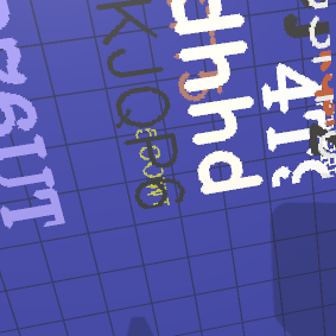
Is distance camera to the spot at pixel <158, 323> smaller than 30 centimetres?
Yes.
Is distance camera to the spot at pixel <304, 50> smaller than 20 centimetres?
Yes.
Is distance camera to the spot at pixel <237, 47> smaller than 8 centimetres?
No.
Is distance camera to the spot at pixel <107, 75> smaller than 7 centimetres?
No.
